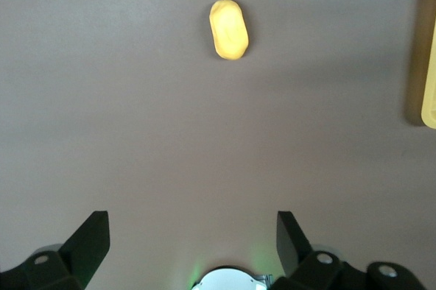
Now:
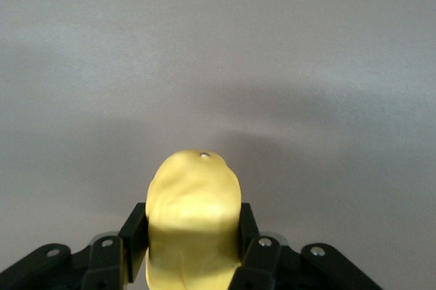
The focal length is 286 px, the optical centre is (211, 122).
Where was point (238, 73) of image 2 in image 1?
out of view
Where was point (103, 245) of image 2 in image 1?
on the gripper
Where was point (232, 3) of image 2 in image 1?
out of view
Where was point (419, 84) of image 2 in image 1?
out of view
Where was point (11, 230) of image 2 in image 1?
[140, 80]
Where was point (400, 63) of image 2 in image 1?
out of view
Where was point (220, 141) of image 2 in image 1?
out of view
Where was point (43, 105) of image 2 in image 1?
[133, 2]
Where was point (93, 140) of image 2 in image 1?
[165, 12]
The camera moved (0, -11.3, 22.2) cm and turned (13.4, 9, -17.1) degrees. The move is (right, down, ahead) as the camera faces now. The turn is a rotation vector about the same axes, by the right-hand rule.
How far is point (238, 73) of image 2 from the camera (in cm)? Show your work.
Same point in image 1: out of view, so can't triangulate
Depth: about 25.5 cm
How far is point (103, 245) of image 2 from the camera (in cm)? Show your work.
Same point in image 1: it moves with the camera, so can't triangulate
Depth: about 11.4 cm
